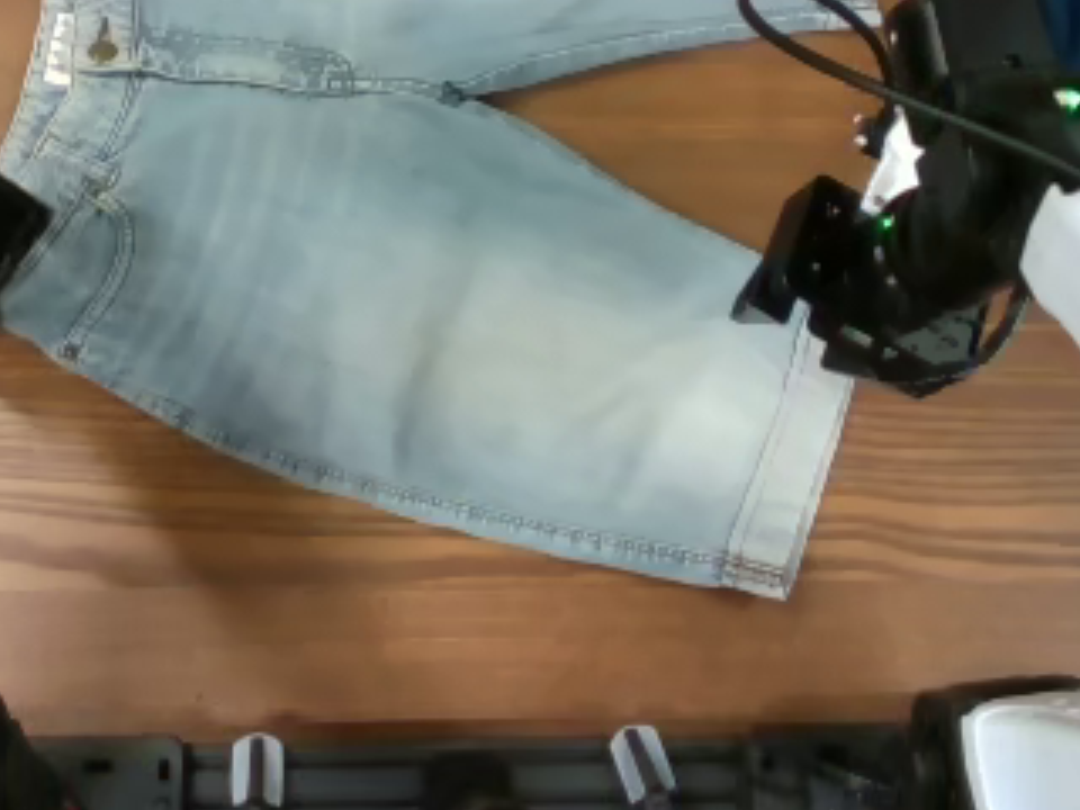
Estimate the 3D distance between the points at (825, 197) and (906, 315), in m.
0.070
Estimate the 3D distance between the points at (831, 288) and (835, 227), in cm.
3.1
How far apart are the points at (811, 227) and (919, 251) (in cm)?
6.6
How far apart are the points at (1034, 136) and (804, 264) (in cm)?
17.5
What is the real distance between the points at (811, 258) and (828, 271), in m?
0.010
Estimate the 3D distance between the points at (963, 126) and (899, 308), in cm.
14.1
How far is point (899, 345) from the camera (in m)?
0.713
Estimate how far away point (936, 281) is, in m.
0.676
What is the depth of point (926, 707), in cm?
72.4
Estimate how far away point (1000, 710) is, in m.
0.663
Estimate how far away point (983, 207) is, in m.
0.578
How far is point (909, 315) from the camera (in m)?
0.694
